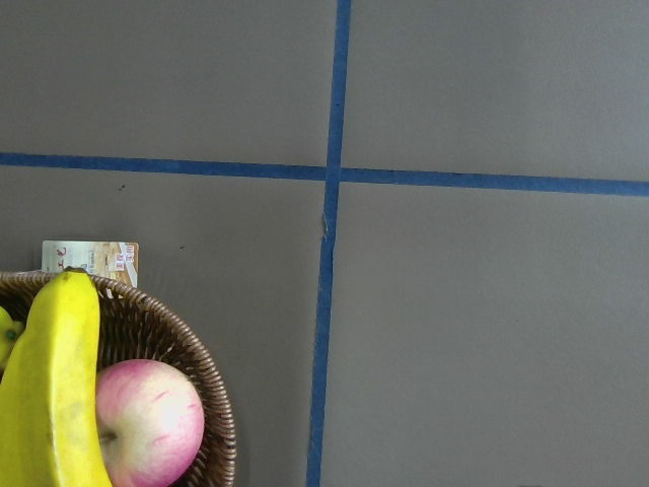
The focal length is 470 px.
At what distance from the camera does pixel (149,233) appear in cm?
Answer:
35.2
Depth of pixel (528,368) from the viewer in cm?
Answer:
32.7
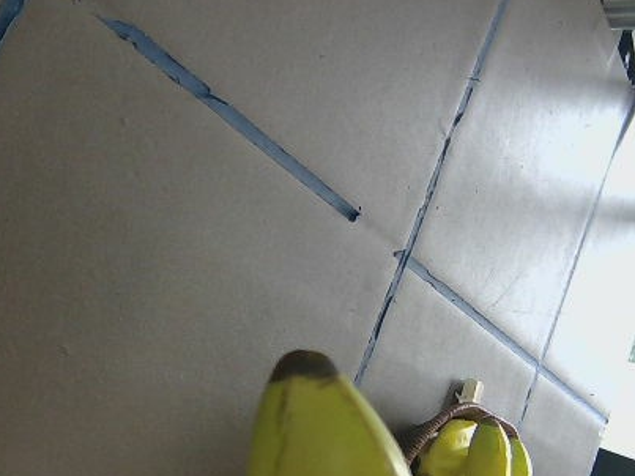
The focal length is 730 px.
At what distance from the camera does pixel (503,323) appear in cm?
Answer:
82.8
Depth of pixel (320,63) from the viewer in cm?
Answer:
50.2
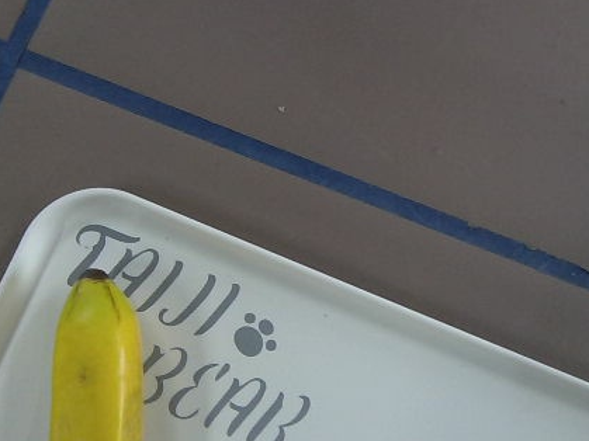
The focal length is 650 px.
At what distance from the camera does pixel (249,363) appear in cm?
Answer:
30.5
Depth of pixel (513,396) from the viewer in cm?
Answer:
30.8
